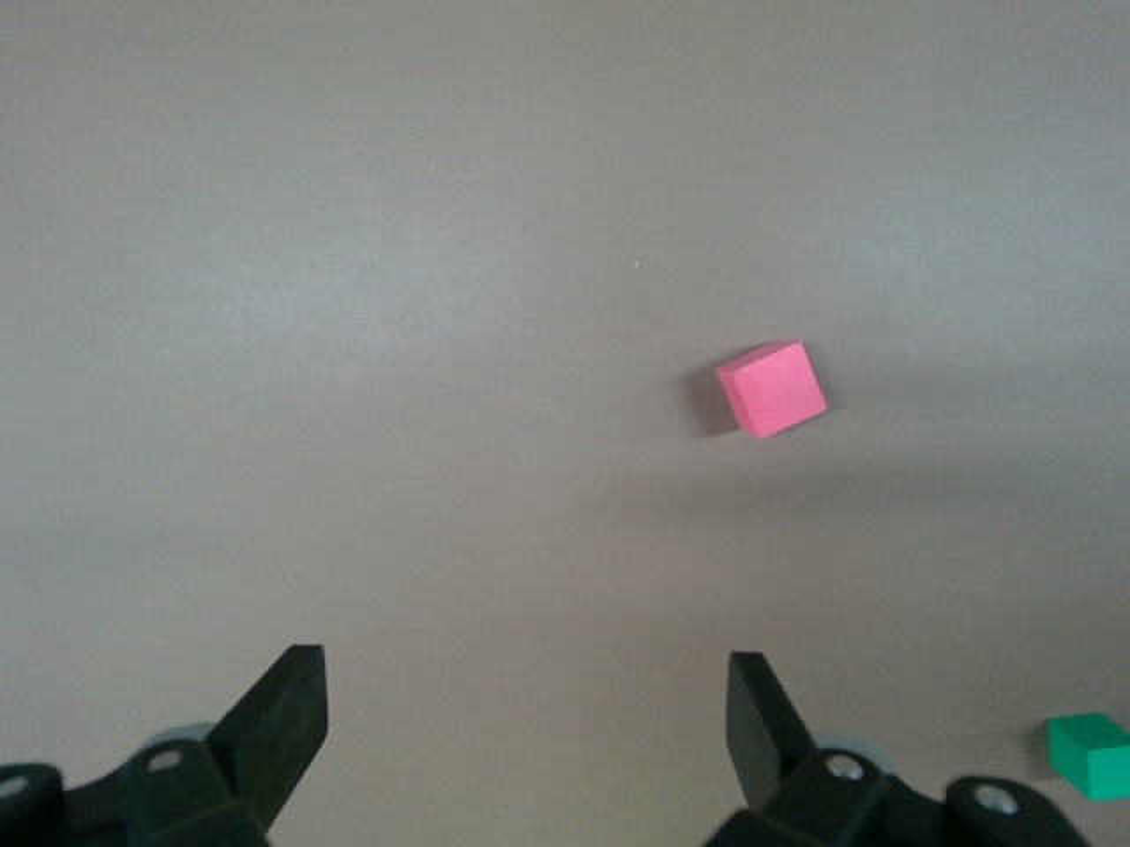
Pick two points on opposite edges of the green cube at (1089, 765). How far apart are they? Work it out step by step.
True size ≈ 7.3 cm
Edge pixels: (1089, 713), (1089, 796)
Size in pixels = 796 − 713 = 83 px
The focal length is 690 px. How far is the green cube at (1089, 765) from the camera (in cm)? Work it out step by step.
Depth = focal length × true size / size in pixels = 690 × 7.3 / 83 = 60.7 cm
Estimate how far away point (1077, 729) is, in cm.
62.2
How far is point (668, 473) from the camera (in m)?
0.610
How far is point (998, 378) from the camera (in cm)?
59.5
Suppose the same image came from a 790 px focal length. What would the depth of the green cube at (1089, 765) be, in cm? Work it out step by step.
Depth = focal length × true size / size in pixels = 790 × 7.3 / 83 = 69.5 cm
